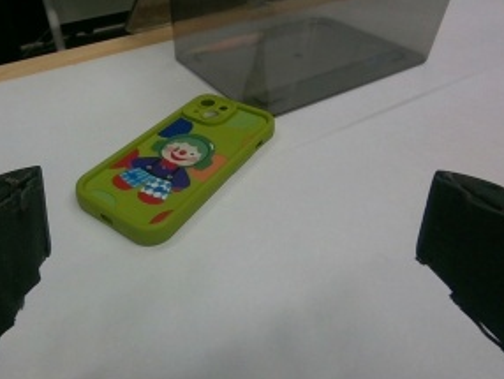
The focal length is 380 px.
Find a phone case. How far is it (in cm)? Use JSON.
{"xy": [143, 191], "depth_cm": 24.2}
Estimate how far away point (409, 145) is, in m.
0.287
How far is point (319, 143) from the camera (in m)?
0.292
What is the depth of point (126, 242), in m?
0.225
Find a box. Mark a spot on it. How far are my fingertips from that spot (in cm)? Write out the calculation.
Where the fingertips would meet: pixel (230, 194), depth: about 11.4 cm
Box: pixel (296, 27), depth: about 27.8 cm
Forward = object depth - fingertip depth = 27.8 - 11.4 = 16.4 cm
Right of the fingertips: about 6.3 cm
Down from the fingertips: about -11.1 cm
Distance = sqrt(forward^2 + right^2 + down^2) = sqrt(16.4^2 + 6.3^2 + (-11.1)^2) = 20.8 cm
